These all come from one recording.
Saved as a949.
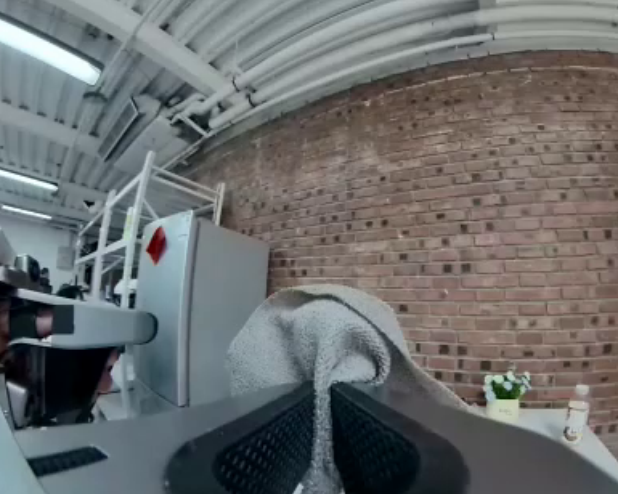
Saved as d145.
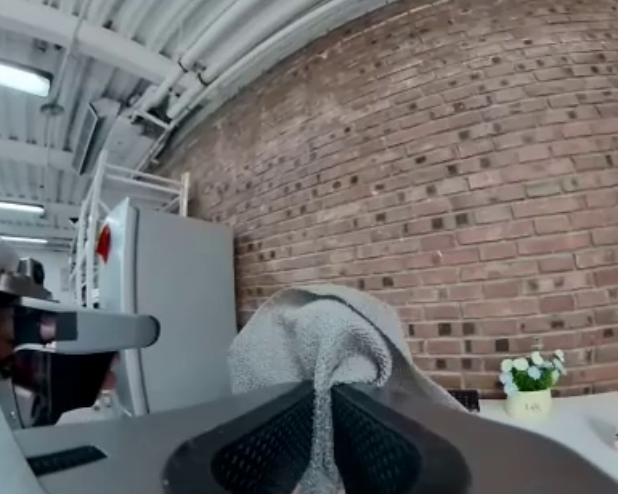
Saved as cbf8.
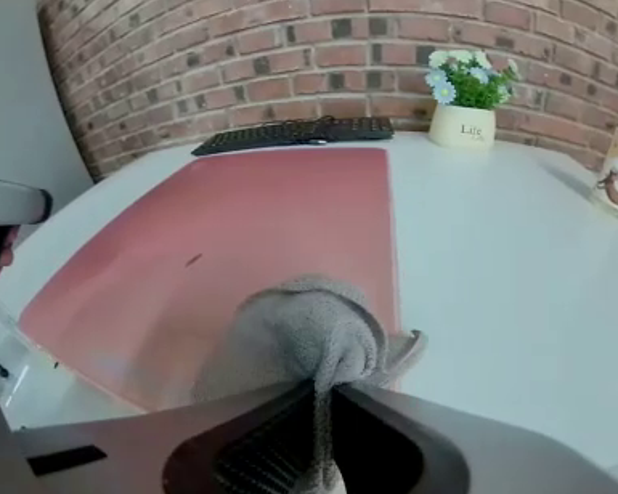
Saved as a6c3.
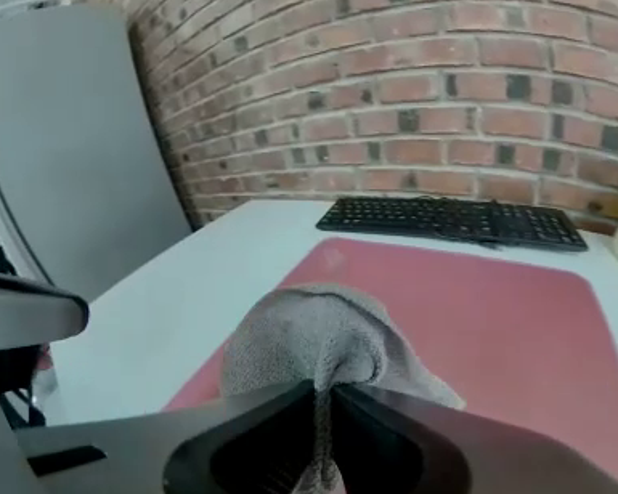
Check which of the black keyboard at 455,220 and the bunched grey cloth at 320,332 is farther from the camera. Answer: The black keyboard
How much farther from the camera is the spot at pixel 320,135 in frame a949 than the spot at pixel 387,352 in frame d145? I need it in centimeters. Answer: 138 cm
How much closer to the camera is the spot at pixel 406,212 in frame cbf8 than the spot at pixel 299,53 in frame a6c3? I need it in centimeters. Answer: 20 cm
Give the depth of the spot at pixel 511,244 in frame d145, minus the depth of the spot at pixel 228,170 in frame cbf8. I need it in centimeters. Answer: 20 cm
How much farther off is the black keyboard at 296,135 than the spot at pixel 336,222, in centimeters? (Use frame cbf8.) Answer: 23 cm
